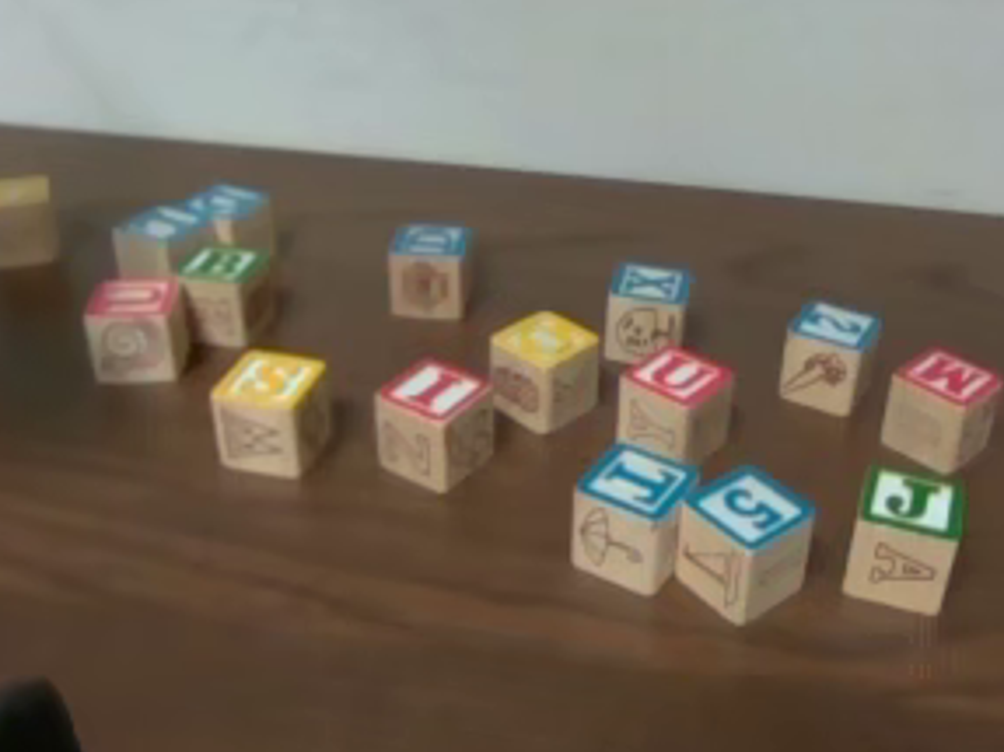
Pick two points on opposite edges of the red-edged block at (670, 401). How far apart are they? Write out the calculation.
True size ≈ 4.2 cm
Endpoints: (621, 385), (730, 422)
Size in pixels = √((730 − 621)² + (422 − 385)²) = 115 px
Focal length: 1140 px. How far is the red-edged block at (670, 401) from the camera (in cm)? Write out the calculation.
Depth = focal length × true size ÷ size in pixels = 1140 × 4.2 ÷ 115 = 41.6 cm
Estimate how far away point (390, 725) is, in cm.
30.4
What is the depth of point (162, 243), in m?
0.47
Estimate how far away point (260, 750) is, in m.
0.29
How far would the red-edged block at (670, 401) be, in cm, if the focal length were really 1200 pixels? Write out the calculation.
Depth = focal length × true size ÷ size in pixels = 1200 × 4.2 ÷ 115 = 43.8 cm
